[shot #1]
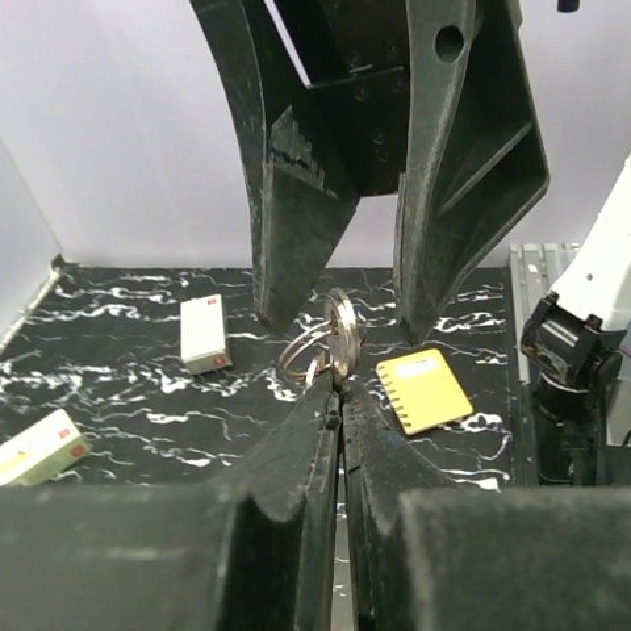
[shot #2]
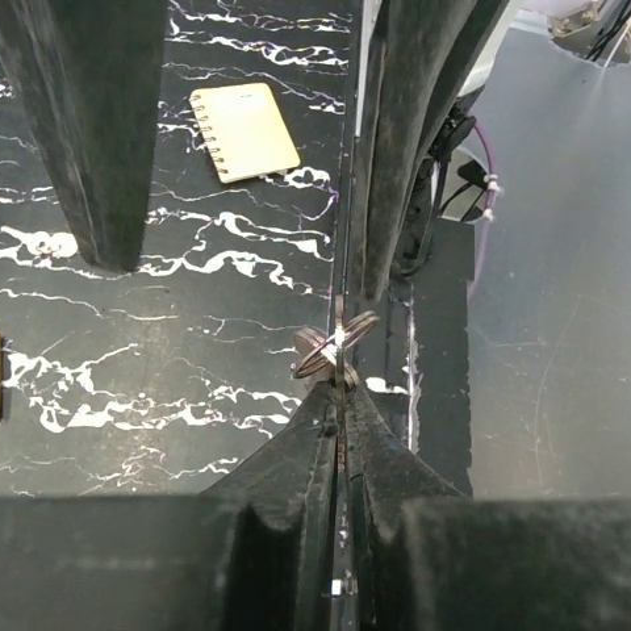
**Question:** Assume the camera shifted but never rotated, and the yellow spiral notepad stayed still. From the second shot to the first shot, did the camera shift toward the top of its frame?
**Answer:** yes

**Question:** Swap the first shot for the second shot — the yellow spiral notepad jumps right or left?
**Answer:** left

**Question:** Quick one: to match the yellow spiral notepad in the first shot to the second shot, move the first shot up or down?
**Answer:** up

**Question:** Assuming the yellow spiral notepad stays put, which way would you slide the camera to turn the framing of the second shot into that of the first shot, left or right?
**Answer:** left

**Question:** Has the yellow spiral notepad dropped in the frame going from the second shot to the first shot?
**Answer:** yes

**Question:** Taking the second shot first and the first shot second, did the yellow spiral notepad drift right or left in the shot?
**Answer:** right

